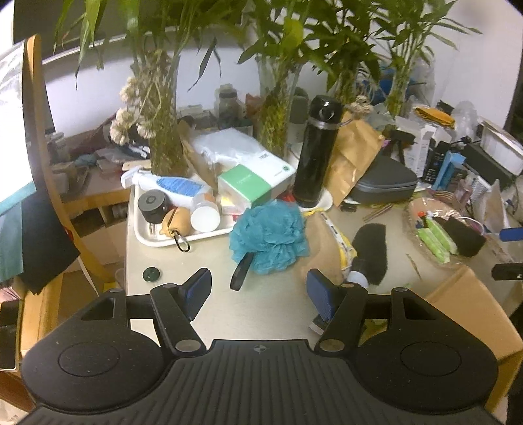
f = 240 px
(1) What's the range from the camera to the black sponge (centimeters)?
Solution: Maybe 39.8 centimetres.
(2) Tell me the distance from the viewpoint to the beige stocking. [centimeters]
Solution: It's roughly 37.9 centimetres from the lens.
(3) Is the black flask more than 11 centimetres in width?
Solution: no
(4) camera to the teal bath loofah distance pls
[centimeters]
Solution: Roughly 35.5 centimetres.
